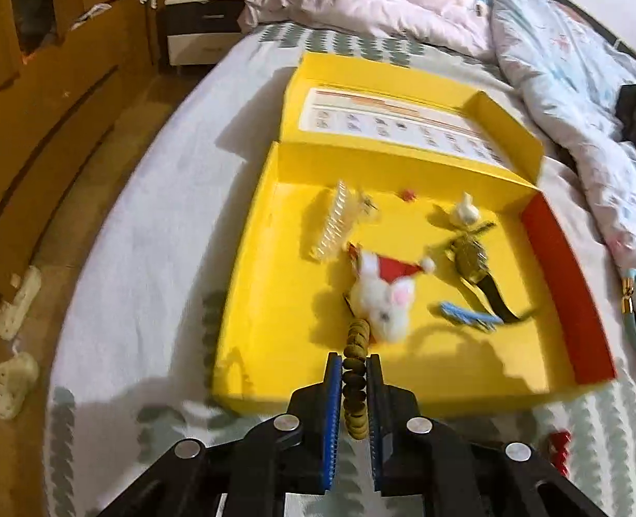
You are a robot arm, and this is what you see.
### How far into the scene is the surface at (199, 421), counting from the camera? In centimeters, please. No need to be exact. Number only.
21

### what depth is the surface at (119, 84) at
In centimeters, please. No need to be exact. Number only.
88

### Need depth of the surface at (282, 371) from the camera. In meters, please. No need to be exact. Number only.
0.23

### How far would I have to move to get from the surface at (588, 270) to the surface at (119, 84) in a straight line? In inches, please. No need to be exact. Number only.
56

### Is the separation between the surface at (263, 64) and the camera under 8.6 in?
nope

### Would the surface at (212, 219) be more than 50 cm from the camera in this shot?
nope

